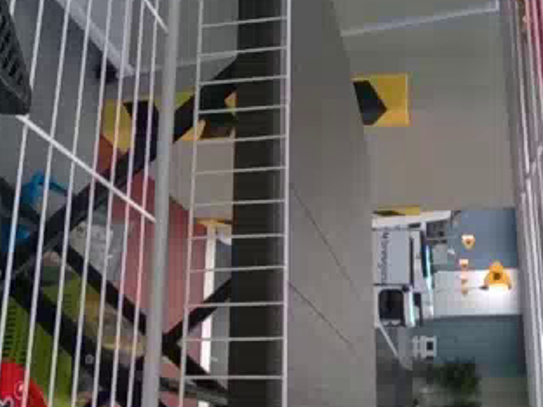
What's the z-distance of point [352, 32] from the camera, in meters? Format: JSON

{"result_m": 1.688}

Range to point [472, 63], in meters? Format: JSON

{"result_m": 1.629}

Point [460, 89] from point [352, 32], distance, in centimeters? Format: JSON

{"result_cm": 29.3}

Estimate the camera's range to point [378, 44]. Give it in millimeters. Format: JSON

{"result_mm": 1706}

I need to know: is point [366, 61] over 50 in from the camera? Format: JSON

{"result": true}

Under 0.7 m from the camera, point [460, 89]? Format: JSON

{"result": false}

